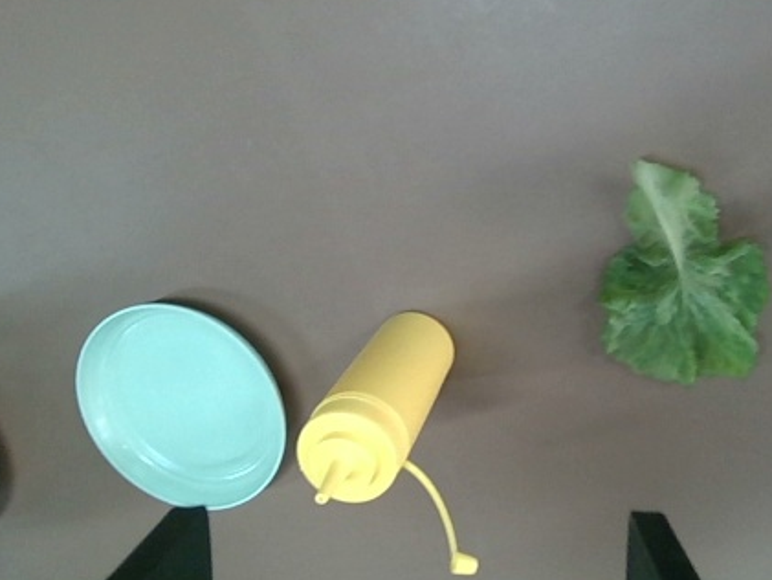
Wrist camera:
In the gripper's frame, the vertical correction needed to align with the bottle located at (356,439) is 6.6cm down.
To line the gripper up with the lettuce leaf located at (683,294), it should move 16.0cm right and 0.4cm up.
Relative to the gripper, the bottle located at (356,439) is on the left.
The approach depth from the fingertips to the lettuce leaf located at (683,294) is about 33.1cm.
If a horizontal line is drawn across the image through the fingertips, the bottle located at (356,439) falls above it.
